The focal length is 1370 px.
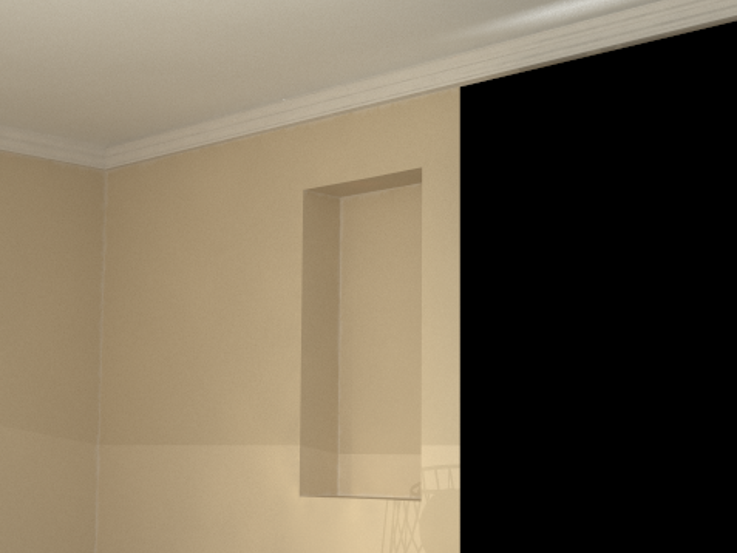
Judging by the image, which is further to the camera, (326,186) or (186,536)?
(186,536)

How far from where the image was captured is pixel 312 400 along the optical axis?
5947 mm

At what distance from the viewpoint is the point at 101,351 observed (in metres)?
6.96

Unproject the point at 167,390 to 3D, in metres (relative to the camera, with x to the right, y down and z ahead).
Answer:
(-0.97, 0.55, 6.55)

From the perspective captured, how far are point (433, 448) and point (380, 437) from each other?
556 millimetres

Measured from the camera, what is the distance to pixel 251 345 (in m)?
6.16

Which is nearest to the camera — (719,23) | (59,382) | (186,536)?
(719,23)

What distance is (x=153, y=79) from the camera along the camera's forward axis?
5811 millimetres

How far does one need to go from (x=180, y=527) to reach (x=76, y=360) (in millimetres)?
1061

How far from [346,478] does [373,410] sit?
333 millimetres

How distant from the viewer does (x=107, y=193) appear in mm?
7055

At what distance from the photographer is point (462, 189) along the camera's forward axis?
16.5 ft

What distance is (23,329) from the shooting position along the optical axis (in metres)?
6.64

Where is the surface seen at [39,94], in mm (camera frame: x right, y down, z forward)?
(-1462, -805, 6072)

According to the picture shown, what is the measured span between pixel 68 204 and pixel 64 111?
2.21 feet

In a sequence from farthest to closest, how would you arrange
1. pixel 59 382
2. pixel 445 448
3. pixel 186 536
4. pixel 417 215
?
pixel 59 382
pixel 186 536
pixel 417 215
pixel 445 448

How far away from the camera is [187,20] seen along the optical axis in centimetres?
503

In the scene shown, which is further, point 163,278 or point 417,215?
point 163,278

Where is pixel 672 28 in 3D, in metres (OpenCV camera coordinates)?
(1.04, -0.85, 4.72)

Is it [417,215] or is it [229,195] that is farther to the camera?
[229,195]

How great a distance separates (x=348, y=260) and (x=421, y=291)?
18.5 inches

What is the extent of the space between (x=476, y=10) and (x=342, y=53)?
720 mm

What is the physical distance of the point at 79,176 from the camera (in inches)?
274
